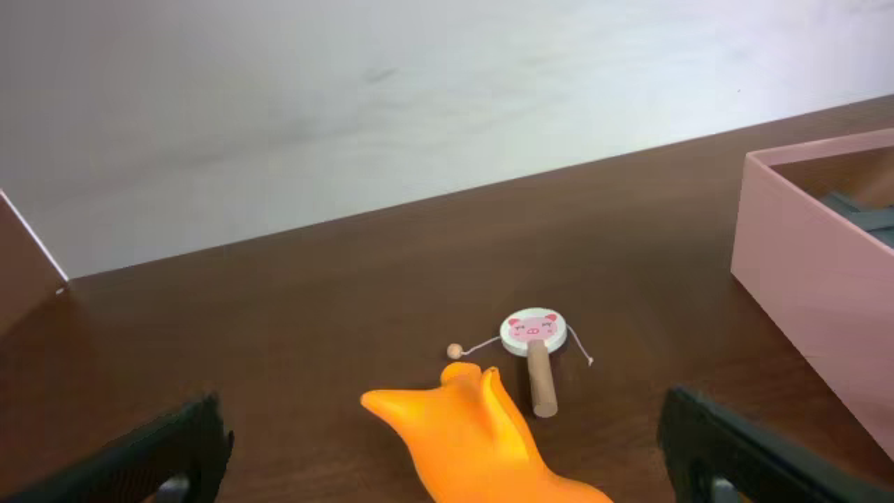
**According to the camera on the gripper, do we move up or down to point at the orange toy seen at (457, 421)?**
Down

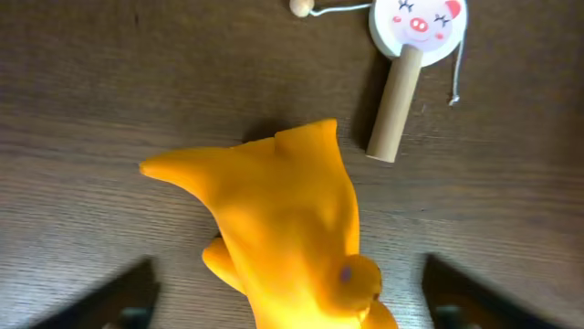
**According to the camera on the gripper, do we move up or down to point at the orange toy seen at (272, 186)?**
Up

